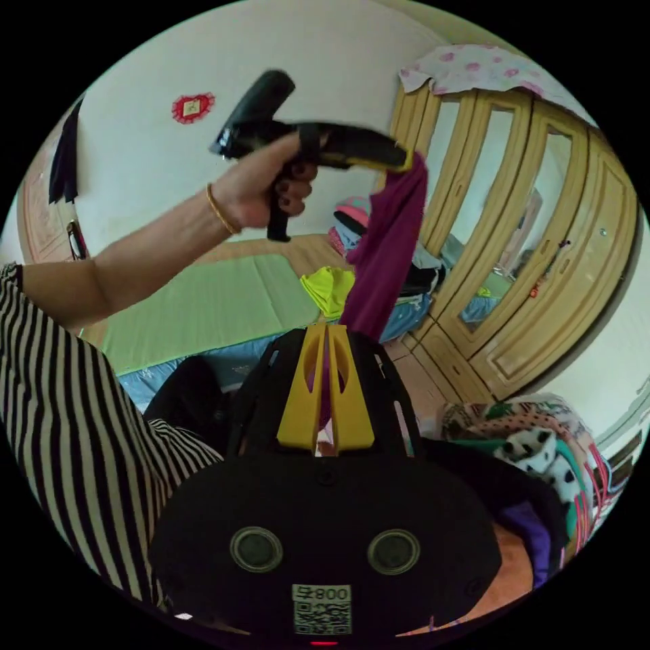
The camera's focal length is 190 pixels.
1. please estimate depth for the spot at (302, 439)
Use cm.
~6.0 cm.
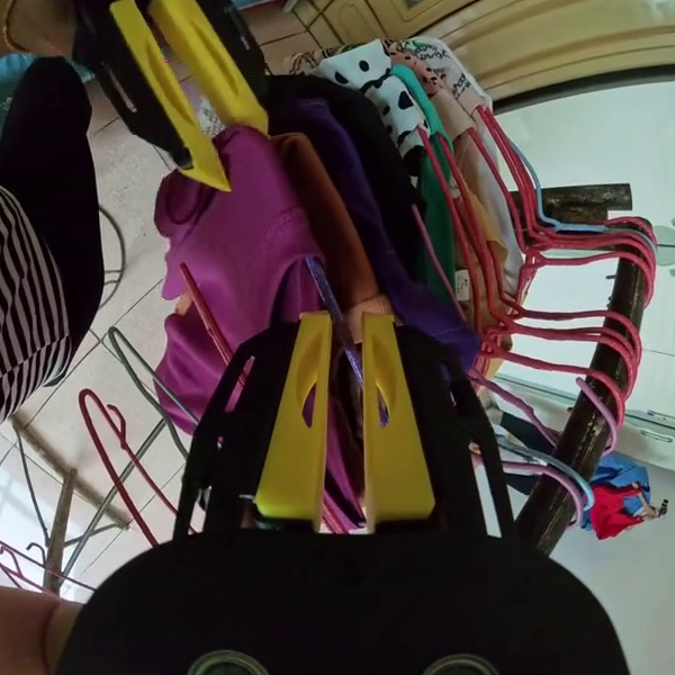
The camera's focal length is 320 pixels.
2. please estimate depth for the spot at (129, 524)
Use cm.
~150.8 cm.
